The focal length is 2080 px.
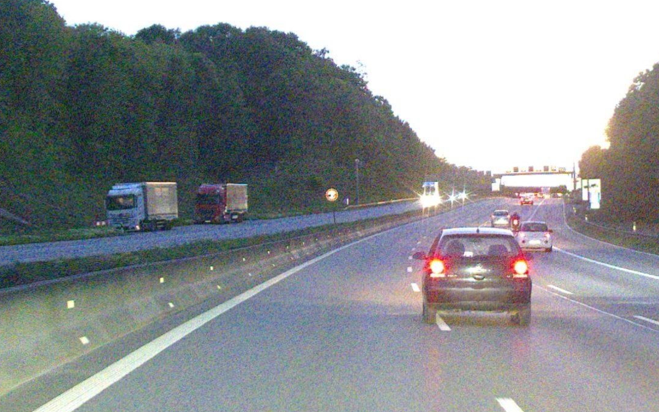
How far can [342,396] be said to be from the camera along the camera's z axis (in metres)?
18.2

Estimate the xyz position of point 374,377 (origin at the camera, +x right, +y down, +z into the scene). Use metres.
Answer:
(0.44, 1.67, 20.37)

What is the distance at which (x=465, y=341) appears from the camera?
26.5m

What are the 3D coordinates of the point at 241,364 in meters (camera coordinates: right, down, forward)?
(-0.93, 1.67, 22.01)

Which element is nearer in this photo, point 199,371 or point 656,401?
point 656,401

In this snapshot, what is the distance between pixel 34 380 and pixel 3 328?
760 mm

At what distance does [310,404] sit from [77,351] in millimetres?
4538

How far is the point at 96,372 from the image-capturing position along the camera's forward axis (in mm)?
20316

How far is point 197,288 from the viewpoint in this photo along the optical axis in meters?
36.3

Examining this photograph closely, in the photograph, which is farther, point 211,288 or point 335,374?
point 211,288

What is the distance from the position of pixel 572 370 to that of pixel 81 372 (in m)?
5.19

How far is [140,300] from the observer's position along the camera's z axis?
27805mm

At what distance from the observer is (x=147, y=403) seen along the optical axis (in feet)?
56.8

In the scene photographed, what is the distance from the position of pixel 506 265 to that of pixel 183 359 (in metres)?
7.85

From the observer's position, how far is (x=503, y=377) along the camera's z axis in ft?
67.6

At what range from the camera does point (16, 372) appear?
17.8 meters

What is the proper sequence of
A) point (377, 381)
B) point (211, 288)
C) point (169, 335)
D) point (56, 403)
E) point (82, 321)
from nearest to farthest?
point (56, 403), point (377, 381), point (82, 321), point (169, 335), point (211, 288)

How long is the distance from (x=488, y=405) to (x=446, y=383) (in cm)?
201

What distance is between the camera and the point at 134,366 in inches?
842

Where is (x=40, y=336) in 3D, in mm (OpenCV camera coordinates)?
(-2737, 1228, 19734)

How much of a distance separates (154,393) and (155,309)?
10999 mm

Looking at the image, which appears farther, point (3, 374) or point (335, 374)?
point (335, 374)

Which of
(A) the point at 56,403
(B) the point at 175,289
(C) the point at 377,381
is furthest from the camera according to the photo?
(B) the point at 175,289
